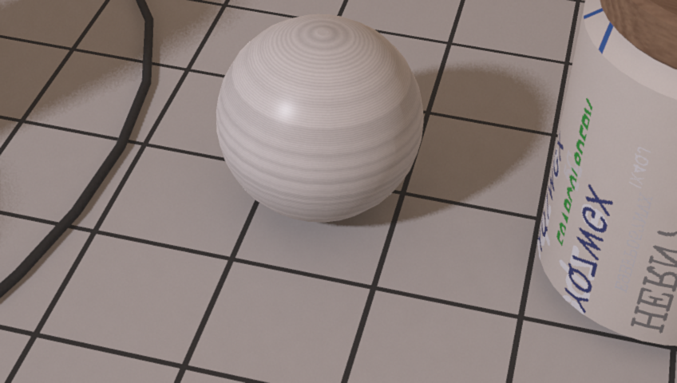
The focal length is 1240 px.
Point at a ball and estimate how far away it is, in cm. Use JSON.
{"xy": [319, 118], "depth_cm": 36.9}
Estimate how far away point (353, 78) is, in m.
0.372
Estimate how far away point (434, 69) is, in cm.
48.2
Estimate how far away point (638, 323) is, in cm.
36.8
